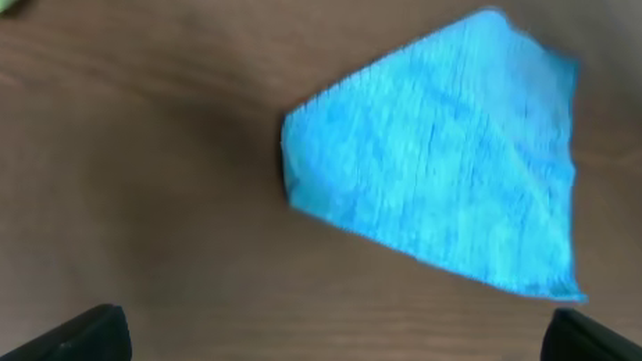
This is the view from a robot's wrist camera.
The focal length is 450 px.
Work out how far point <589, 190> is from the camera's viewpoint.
approx. 47.1 centimetres
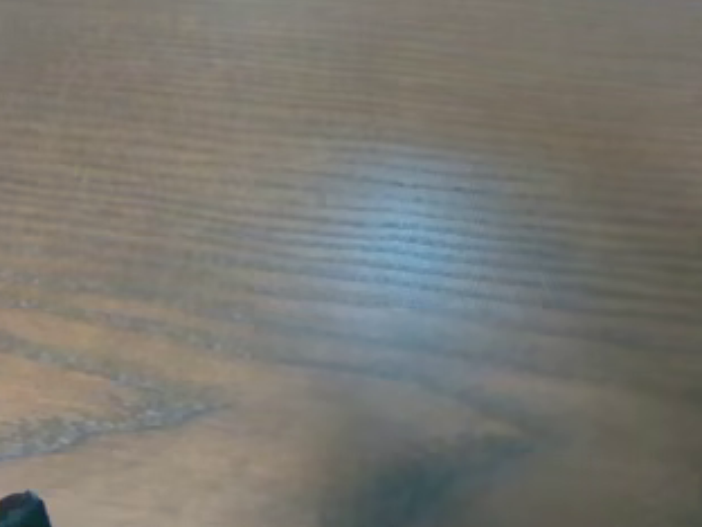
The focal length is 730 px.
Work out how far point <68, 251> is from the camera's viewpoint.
approx. 22.0 centimetres
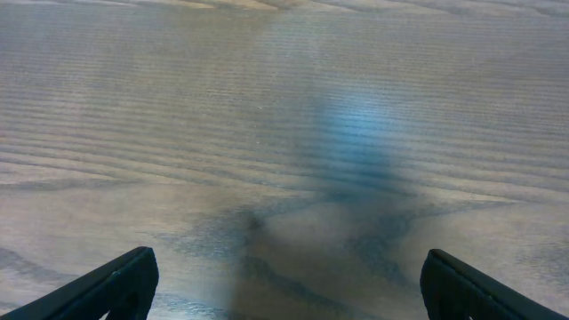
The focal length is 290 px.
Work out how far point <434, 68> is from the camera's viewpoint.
approx. 23.6 centimetres
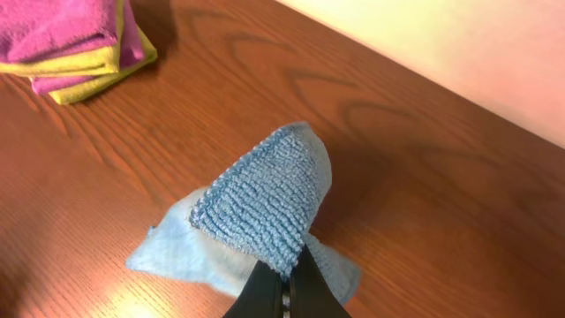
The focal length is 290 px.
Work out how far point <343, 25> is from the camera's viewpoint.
approx. 43.1 centimetres
